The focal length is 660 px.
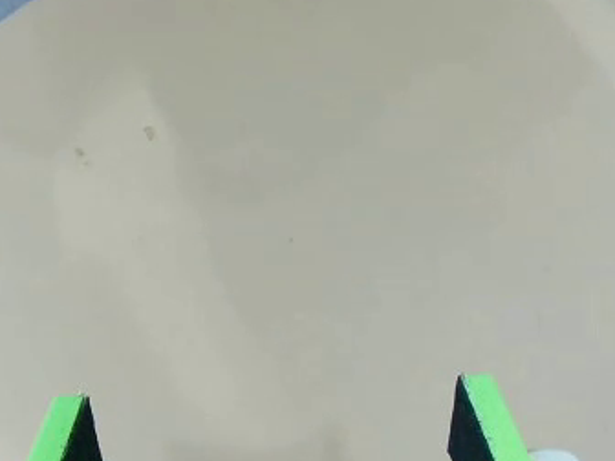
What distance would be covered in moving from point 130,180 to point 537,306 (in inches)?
11.94

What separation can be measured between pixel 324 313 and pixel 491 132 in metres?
0.174

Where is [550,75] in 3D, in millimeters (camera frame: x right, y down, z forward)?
(185, -112, 467)

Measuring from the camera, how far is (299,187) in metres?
0.463

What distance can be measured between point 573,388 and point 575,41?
25.7 centimetres

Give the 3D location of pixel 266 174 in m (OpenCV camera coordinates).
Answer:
(-0.029, -0.040, 0.468)

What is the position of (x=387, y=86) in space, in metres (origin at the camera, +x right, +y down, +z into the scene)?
(0.060, -0.104, 0.477)

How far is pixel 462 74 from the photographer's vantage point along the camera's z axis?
47.4 centimetres

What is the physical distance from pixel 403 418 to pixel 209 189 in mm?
209

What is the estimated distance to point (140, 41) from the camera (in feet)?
1.662

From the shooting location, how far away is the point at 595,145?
1.481 ft

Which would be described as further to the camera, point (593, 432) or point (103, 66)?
point (103, 66)

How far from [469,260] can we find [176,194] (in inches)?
8.33

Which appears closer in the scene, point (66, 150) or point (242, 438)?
point (242, 438)

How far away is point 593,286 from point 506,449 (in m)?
0.359

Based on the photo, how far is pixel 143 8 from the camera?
1.690 feet

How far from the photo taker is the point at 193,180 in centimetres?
47.2

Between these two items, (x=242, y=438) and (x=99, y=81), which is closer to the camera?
(x=242, y=438)

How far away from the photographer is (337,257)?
0.449 meters

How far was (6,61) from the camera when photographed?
1.690ft

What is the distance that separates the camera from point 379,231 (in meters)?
0.450
